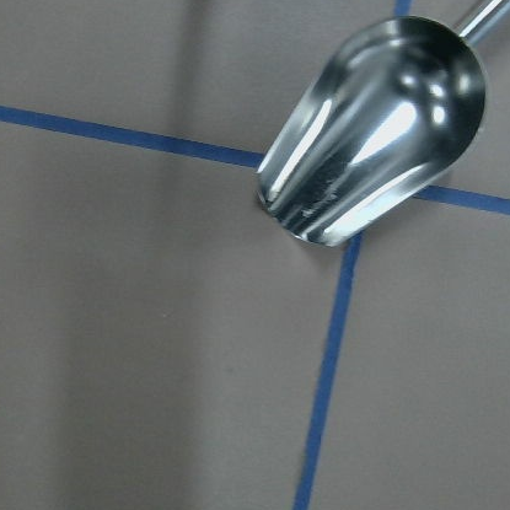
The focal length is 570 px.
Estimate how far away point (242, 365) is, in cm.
37.1
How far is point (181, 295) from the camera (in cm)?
37.2
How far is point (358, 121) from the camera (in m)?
0.345
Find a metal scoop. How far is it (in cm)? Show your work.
Position in the image: (377, 130)
Endpoints: (361, 31), (478, 127)
Span in the image = √((478 - 361)² + (127 - 31)²) = 151 px
True span ≈ 8.8 cm
Depth = focal length × true span / span in the image = 570 × 8.8 / 151 = 33.2 cm
